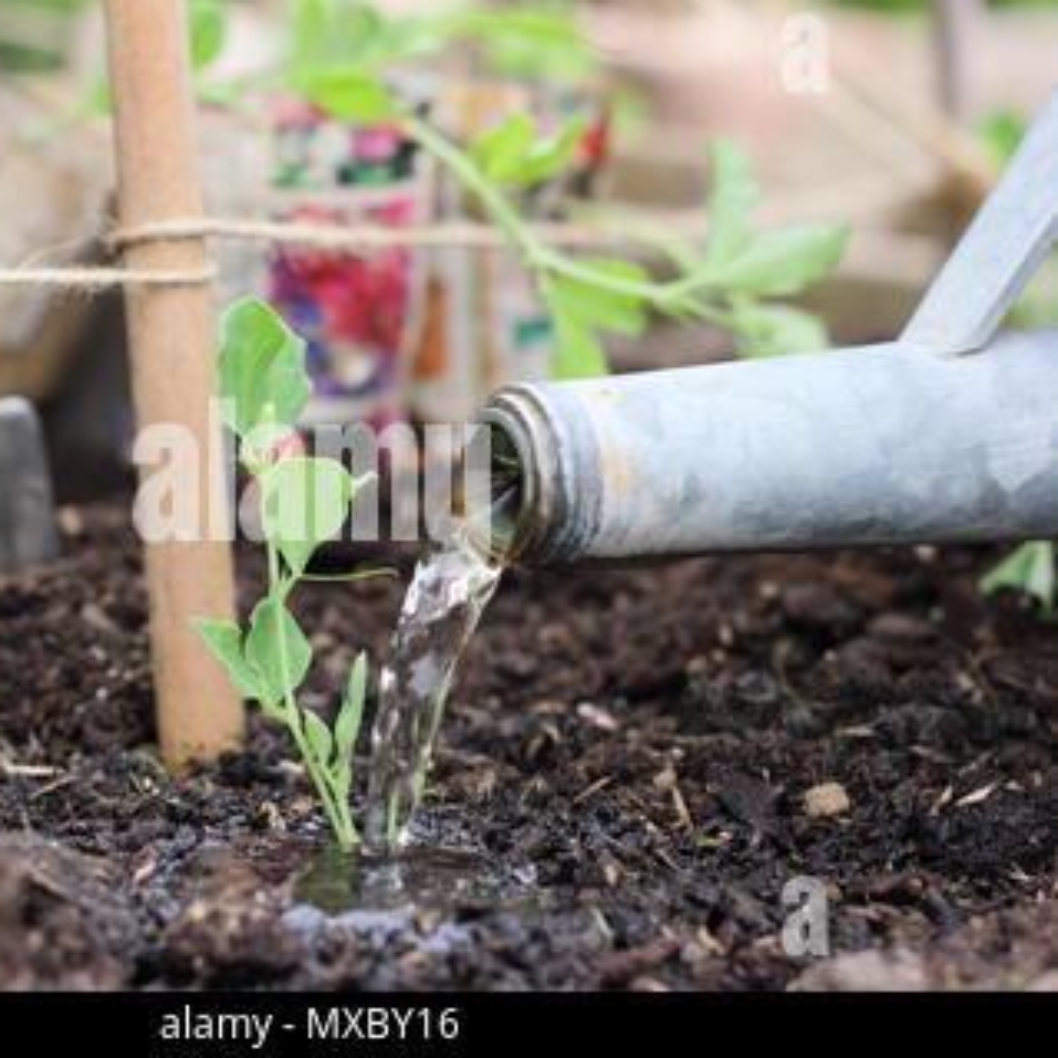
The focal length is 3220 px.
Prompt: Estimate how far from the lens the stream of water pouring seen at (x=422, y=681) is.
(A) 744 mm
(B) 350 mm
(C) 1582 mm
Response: A

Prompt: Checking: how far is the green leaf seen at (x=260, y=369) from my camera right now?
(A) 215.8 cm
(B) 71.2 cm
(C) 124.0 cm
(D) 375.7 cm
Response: B

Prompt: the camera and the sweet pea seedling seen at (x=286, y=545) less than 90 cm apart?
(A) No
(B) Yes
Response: B

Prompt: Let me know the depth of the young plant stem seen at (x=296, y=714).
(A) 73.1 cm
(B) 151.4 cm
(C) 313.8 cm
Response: A

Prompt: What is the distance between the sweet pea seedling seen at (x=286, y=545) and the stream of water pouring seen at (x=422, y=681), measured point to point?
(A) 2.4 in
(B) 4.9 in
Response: A

